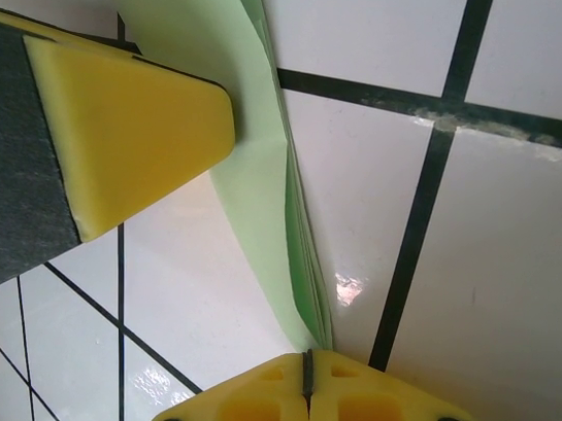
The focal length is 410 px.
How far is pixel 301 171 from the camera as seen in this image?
0.090 metres

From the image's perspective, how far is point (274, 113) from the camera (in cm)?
9.1

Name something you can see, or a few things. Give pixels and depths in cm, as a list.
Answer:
- green paper (263, 216): 9.8 cm

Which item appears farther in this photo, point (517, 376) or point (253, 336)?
point (253, 336)

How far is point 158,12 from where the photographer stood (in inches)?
4.24

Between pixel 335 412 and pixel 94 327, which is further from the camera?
pixel 94 327

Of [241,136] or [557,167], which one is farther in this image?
[241,136]

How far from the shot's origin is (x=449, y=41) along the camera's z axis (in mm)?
66

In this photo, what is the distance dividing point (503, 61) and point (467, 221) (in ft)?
0.086

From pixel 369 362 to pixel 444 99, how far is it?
0.057 m

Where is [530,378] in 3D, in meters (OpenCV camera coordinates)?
(0.043, 0.029, 0.067)

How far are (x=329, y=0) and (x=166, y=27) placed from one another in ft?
0.158

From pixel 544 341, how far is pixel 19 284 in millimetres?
247

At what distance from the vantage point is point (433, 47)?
2.68 inches

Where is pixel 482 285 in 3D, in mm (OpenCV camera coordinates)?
(35, 13, 69)

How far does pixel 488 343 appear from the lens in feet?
0.231

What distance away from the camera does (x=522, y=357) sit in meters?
0.067

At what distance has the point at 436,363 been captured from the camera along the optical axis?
77mm
